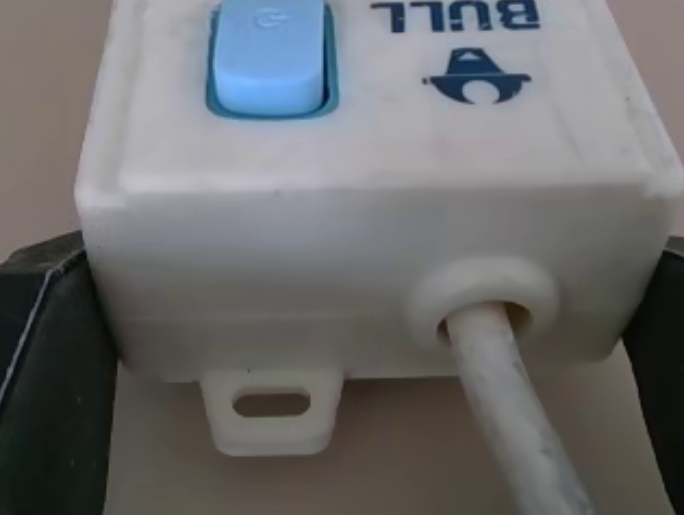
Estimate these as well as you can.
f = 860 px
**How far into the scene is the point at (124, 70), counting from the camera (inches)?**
Approximately 3.4 inches

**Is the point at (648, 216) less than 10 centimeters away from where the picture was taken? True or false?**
True

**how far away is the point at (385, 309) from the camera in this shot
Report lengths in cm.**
Approximately 8.7 centimeters

